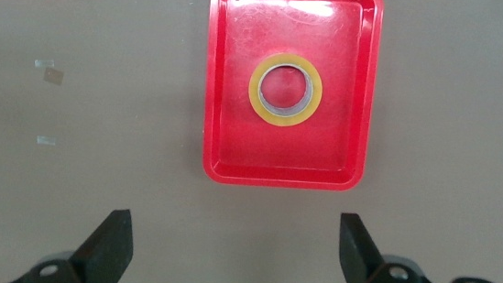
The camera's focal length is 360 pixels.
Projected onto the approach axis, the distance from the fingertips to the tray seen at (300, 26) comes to 42.1 cm.
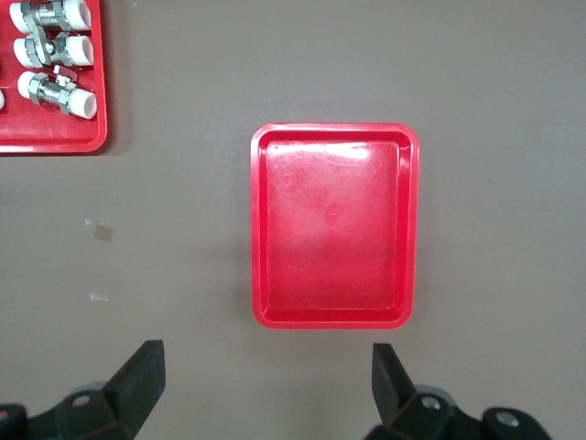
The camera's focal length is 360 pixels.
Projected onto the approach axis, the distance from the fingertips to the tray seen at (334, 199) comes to 43.1 cm.
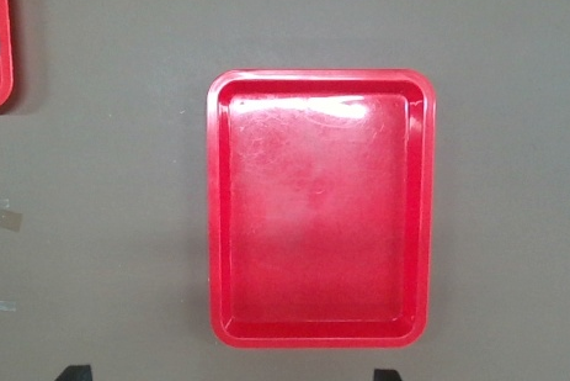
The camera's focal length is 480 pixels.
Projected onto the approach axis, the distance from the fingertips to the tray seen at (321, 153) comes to 42.8 cm.
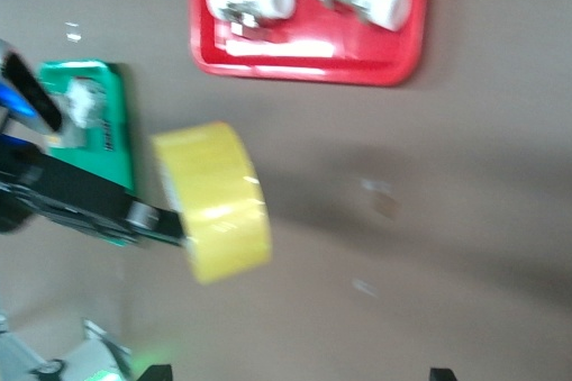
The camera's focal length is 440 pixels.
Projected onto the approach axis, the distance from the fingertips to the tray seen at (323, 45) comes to 36.2 cm.
